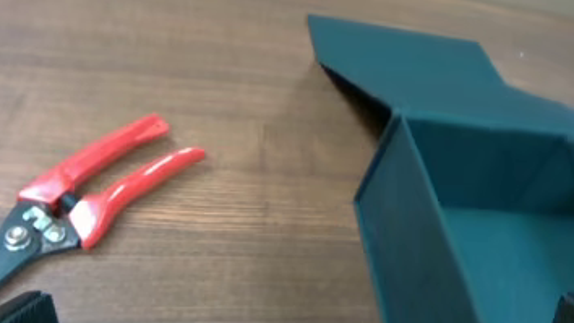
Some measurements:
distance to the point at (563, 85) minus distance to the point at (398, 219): 0.25 metres.
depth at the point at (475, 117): 0.32 metres.
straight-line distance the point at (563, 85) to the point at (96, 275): 0.50 metres.
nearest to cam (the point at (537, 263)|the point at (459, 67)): The point at (537, 263).
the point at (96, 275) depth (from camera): 0.28 metres.
